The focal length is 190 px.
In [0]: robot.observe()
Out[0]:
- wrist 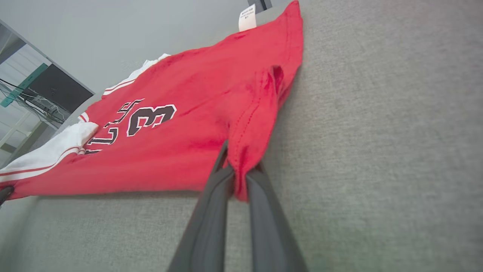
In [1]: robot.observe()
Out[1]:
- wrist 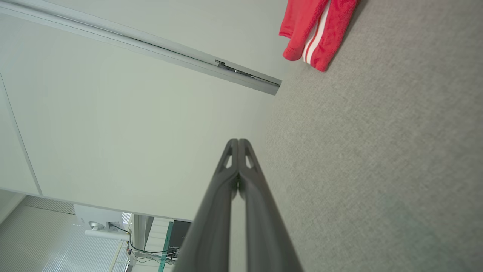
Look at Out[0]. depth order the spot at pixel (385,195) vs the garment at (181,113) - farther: garment at (181,113)
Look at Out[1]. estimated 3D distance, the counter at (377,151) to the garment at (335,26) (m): 0.16
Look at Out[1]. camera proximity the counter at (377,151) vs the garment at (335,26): counter
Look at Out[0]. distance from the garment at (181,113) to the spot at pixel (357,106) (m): 0.16
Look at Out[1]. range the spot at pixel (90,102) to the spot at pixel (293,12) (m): 0.79
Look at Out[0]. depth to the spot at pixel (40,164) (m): 0.26
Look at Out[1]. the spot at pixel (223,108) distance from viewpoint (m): 0.76
